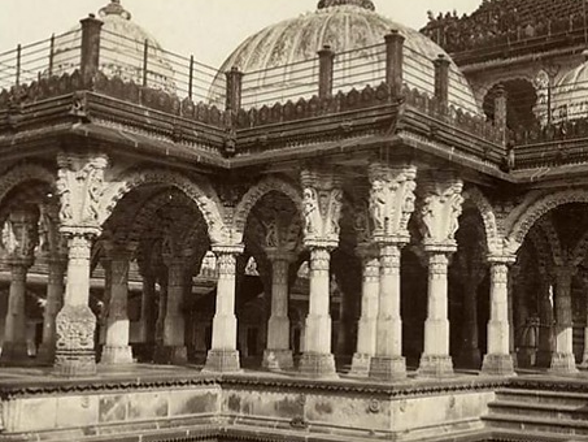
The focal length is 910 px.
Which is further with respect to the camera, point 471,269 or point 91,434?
point 471,269

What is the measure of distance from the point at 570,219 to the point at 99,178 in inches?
418

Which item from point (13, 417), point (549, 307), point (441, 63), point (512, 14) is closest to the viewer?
point (13, 417)

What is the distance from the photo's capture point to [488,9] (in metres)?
31.2

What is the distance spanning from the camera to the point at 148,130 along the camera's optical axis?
15531 millimetres

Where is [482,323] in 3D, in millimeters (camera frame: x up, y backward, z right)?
(-2767, -24193, 5101)

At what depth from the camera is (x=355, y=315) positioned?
22.7 meters

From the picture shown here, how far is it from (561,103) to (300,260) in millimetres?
8863

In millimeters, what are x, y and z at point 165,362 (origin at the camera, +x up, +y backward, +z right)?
(-2999, -19603, -2714)

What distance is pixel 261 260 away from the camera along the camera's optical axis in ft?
69.9

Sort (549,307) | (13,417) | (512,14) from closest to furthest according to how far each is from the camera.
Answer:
1. (13,417)
2. (549,307)
3. (512,14)

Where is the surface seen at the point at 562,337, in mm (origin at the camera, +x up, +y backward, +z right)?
(-2511, -19086, 5795)

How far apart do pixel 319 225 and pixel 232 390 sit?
322cm

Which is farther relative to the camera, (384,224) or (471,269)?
(471,269)

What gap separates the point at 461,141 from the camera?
15654 millimetres

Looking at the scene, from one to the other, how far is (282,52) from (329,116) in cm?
437

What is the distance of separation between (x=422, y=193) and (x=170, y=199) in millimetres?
5921

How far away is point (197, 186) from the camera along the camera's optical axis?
1656cm

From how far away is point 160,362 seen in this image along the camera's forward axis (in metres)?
19.7

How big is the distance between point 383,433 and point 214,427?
3.27 metres

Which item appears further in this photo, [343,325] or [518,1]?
[518,1]

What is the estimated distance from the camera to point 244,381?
51.1ft

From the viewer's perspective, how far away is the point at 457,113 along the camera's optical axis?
51.7 feet
